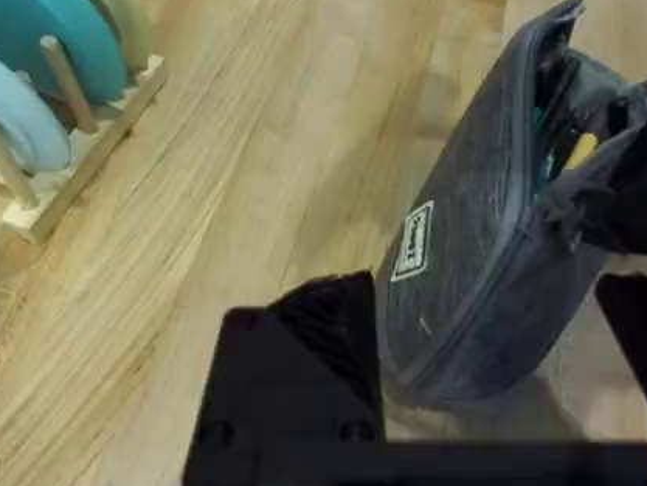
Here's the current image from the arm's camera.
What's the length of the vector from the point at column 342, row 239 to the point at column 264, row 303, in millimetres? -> 54 mm
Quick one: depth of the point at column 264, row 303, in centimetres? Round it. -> 27 cm
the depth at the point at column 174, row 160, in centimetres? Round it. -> 31 cm
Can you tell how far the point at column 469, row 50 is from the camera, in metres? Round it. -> 0.39 m
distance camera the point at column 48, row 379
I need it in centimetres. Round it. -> 25 cm
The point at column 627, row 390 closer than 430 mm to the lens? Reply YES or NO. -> YES
